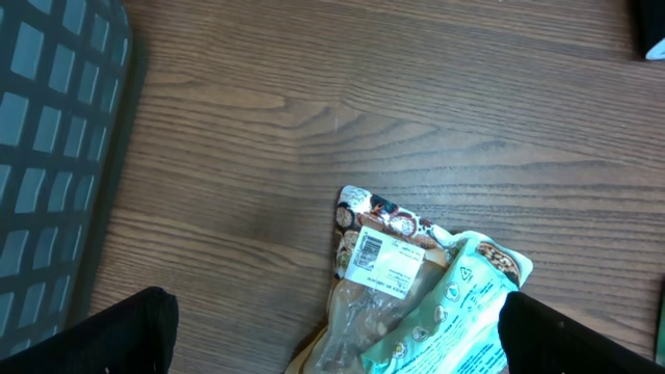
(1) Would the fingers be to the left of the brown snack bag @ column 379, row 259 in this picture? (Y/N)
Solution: Y
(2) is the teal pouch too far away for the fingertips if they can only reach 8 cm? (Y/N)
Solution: Y
